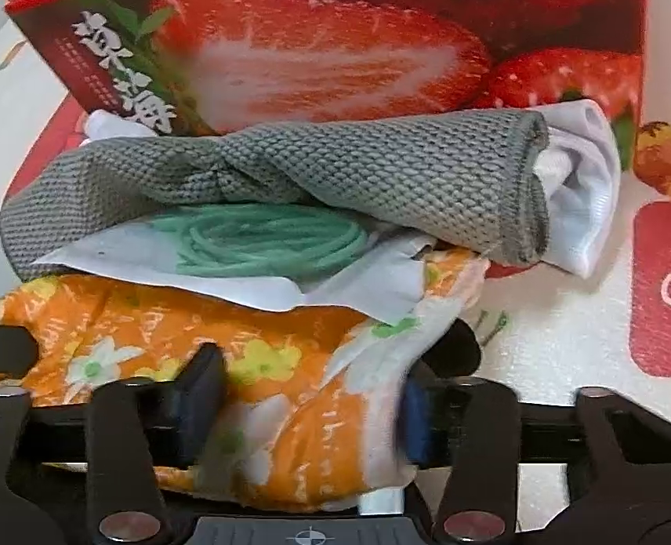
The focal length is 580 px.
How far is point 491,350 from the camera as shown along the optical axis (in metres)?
0.22

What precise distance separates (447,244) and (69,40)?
0.22 m

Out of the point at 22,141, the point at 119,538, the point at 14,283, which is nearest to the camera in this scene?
the point at 119,538

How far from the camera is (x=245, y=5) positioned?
0.22m

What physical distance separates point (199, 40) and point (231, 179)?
67 mm

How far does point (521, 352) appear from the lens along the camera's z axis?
21.8cm

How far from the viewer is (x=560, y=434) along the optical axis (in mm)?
86

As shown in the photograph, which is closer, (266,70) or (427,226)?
(427,226)

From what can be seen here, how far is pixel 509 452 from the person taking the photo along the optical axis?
76mm

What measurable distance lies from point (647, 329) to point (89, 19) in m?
0.29

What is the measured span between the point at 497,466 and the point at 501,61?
176 mm

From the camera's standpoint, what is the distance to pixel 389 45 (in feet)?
0.71

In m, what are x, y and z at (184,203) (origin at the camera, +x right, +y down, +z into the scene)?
(-0.068, -0.031, 0.256)

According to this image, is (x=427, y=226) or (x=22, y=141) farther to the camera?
(x=22, y=141)

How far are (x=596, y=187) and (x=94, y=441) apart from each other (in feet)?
0.68

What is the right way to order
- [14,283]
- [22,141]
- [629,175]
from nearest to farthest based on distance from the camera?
[629,175], [14,283], [22,141]

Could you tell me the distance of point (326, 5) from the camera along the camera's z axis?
0.683 feet

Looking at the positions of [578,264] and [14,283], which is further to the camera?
[14,283]

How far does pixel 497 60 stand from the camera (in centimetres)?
20.8

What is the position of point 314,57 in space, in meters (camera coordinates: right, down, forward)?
(-0.008, -0.090, 0.235)

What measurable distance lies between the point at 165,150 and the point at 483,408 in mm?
213

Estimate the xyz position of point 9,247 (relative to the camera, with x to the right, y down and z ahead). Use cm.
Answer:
(-17.0, -1.0, 27.3)

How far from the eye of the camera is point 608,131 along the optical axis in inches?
8.47
